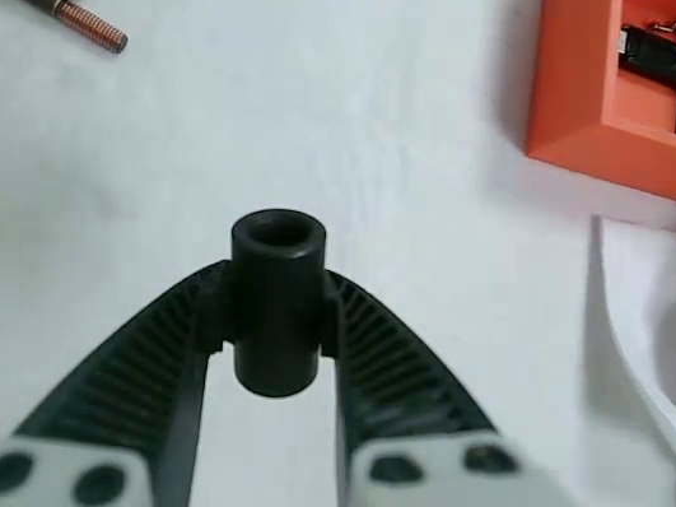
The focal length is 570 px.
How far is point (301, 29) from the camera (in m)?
0.26
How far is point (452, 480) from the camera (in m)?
0.07
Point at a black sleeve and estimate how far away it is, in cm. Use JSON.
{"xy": [279, 301], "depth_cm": 12.2}
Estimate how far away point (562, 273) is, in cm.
26.1
